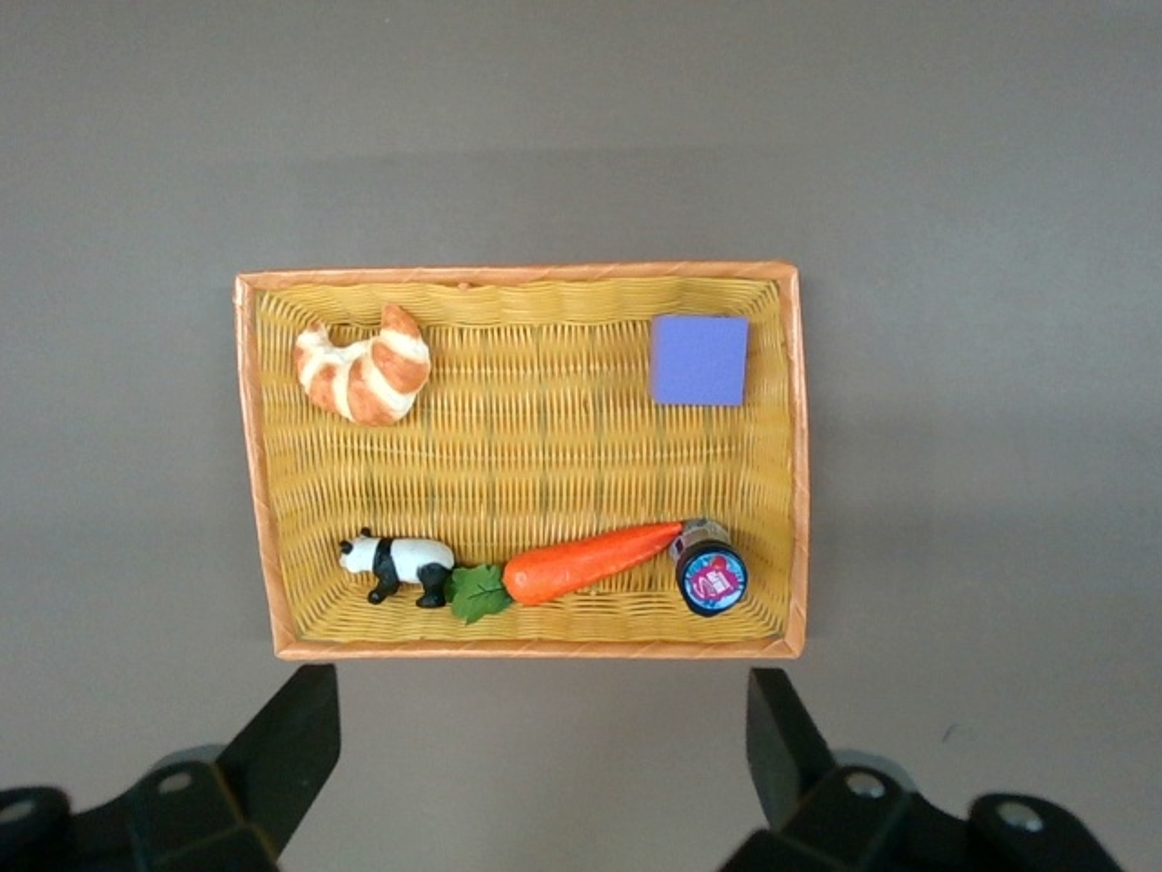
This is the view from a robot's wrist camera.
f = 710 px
Not the length, the width: how wide is the tray?
~11.0 inches.
What's the z-distance of the tray from the camera?
~20.3 inches.
Compute the real length of the tray.
~15.8 inches.
